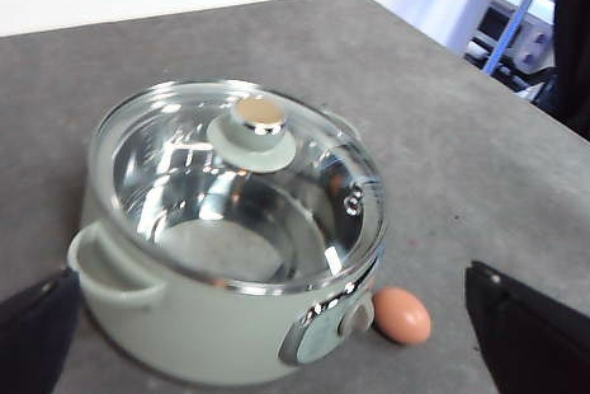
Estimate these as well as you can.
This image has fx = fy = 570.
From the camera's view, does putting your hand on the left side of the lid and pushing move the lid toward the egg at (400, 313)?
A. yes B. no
A. yes
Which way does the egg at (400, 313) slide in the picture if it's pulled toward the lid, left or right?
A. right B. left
B. left
